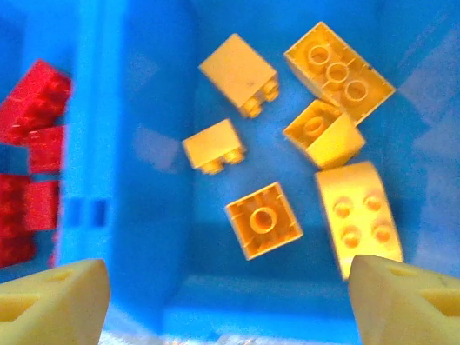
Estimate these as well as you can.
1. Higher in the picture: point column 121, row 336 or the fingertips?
the fingertips
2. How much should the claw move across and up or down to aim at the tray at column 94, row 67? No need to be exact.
6 cm left, 4 cm up
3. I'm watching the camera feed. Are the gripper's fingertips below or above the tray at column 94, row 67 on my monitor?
below
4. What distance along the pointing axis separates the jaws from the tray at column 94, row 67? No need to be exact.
7 cm
